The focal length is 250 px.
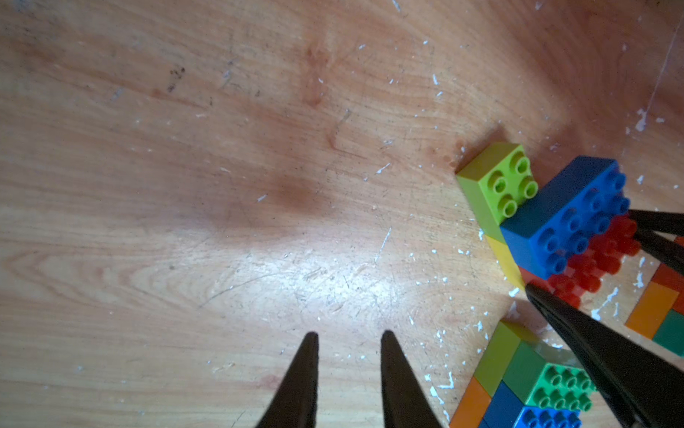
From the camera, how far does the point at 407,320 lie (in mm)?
172

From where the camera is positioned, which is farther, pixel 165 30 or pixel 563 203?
pixel 563 203

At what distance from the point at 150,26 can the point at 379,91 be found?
101mm

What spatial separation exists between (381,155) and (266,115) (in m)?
0.062

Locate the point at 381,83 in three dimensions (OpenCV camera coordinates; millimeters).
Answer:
(20, -63, 126)

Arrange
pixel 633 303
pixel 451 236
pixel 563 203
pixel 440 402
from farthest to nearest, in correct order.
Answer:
1. pixel 633 303
2. pixel 440 402
3. pixel 451 236
4. pixel 563 203

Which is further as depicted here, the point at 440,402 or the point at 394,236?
the point at 440,402

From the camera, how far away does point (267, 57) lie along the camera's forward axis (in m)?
0.111

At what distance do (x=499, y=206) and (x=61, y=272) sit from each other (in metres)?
0.217

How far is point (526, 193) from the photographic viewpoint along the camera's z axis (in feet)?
0.461

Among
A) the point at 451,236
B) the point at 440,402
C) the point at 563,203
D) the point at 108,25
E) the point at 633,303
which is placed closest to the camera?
the point at 108,25

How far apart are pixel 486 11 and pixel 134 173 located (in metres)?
0.191

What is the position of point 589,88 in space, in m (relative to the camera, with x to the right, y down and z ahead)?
(0.165, -0.078, 0.157)

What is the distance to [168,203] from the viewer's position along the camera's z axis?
4.66 inches

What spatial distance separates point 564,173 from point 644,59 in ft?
0.368

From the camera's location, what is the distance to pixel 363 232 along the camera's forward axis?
0.480 ft

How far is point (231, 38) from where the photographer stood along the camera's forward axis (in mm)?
106

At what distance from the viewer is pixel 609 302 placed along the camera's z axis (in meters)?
0.225

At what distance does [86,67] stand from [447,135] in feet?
0.551

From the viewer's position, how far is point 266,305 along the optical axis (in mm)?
144

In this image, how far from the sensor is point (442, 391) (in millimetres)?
199

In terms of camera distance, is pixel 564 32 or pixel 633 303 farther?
pixel 633 303

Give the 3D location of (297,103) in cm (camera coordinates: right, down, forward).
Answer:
(-2.1, -5.0, 12.0)
